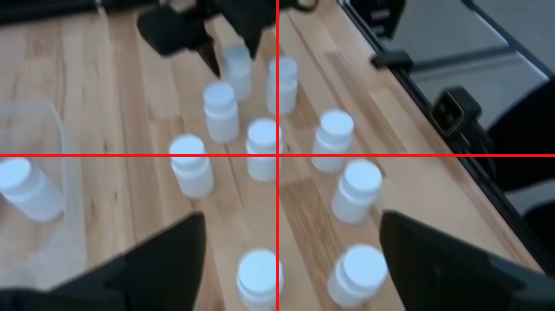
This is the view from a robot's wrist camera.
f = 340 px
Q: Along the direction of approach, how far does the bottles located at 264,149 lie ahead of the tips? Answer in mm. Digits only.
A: 239
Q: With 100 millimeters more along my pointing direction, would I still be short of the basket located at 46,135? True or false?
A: True
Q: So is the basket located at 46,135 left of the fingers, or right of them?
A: left
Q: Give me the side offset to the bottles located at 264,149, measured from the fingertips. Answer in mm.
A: left by 13
